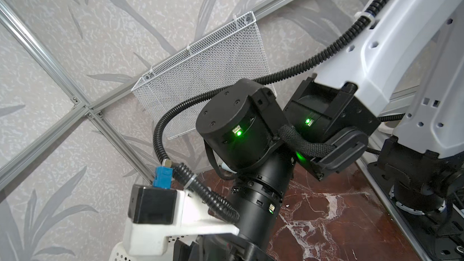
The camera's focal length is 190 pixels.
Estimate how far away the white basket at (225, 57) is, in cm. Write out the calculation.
Physical span ≈ 35.9 cm
Edge pixels: (135, 96), (261, 41)
Span in the image = √((261 − 135)² + (96 − 41)²) = 137 px
Distance = focal length × physical span ÷ span in the image = 190 × 35.9 ÷ 137 = 49.8 cm
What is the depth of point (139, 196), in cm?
13.5
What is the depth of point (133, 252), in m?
0.13
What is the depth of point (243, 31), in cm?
46.9
